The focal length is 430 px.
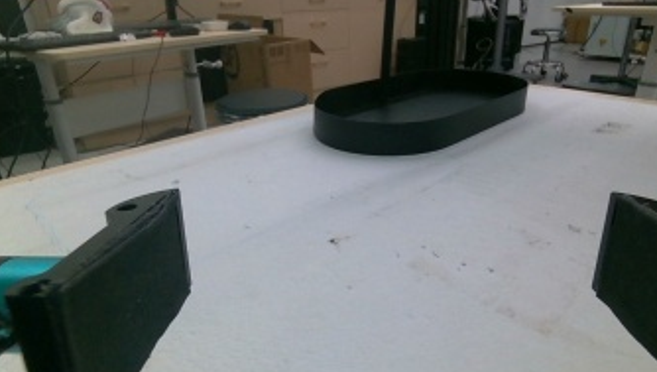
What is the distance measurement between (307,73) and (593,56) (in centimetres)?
347.0

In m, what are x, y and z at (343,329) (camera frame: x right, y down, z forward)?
(0.007, 0.063, 0.186)

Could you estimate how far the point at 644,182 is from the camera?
31.1cm

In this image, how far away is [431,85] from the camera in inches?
23.23

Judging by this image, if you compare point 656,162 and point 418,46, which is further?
point 418,46

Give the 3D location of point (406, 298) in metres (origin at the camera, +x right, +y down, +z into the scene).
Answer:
(0.037, 0.054, 0.203)

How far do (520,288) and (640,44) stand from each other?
4.217 metres

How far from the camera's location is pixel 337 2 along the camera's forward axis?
3.032 meters

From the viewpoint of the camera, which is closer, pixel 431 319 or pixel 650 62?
pixel 431 319

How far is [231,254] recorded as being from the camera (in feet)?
0.797

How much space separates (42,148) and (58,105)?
75.2cm

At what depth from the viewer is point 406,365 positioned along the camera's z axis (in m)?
0.166

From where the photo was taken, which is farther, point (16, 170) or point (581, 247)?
point (16, 170)

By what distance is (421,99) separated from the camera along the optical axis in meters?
0.554

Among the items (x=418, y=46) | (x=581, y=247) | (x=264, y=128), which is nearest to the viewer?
(x=581, y=247)

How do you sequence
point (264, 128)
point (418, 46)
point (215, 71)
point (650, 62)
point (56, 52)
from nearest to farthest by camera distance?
point (264, 128) → point (56, 52) → point (650, 62) → point (215, 71) → point (418, 46)

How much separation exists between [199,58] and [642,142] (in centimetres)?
224.2

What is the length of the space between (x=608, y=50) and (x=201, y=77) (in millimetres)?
4012

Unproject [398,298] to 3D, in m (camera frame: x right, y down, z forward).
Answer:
(0.034, 0.054, 0.203)

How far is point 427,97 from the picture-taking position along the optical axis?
561 mm

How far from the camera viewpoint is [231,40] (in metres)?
1.600

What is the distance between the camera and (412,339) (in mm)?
178

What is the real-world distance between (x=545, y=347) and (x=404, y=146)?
0.738 feet
